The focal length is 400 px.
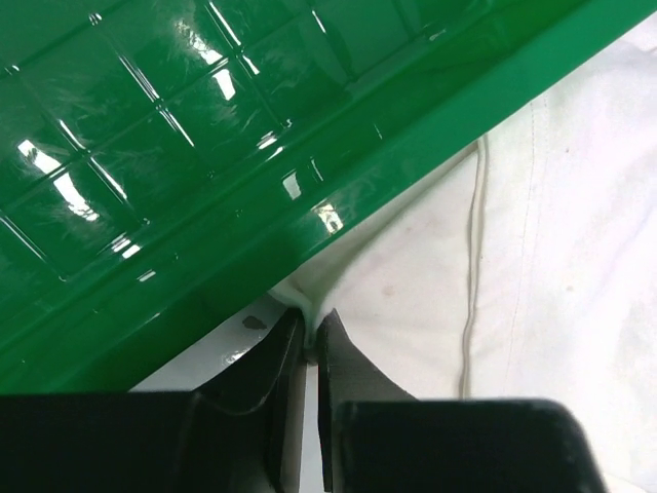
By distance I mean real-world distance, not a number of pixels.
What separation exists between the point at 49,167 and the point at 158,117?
0.111 ft

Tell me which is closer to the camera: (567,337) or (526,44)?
(526,44)

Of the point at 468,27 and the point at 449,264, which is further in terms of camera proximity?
the point at 449,264

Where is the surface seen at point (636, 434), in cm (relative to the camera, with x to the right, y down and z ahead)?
(17.5, 10.7, 23.0)

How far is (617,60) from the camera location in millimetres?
165

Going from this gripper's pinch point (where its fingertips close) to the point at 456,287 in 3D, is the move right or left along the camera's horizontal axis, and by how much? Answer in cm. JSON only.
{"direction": "right", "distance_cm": 5.9}

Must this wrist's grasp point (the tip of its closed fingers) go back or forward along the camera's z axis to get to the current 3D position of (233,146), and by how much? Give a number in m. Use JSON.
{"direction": "back", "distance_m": 0.021}

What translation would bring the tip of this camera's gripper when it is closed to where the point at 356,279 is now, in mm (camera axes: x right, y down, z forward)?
(16, -13, 6)

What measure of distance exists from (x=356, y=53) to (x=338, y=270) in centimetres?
7.5

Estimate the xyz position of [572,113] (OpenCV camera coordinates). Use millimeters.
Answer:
(99, -57, 165)

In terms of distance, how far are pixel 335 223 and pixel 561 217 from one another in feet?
0.443

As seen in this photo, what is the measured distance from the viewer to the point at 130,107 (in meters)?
0.116

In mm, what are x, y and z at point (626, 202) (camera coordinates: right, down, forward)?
(136, -22, 185)

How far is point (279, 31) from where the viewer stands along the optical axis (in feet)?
0.402

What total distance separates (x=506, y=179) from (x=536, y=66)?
0.259 ft

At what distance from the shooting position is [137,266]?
12.4cm

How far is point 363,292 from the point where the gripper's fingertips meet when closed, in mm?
23

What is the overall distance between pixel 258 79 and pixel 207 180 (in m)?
0.035

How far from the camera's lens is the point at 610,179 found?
0.587ft

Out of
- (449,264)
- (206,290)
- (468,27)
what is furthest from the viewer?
(449,264)

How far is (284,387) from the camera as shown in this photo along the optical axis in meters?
0.079

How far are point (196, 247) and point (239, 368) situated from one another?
0.152ft

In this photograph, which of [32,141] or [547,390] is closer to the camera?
[32,141]

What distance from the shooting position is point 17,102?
0.108 m

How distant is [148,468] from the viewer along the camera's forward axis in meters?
0.030

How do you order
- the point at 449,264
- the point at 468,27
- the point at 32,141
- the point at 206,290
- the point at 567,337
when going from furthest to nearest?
1. the point at 567,337
2. the point at 449,264
3. the point at 468,27
4. the point at 32,141
5. the point at 206,290

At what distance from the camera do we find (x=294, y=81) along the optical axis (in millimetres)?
128
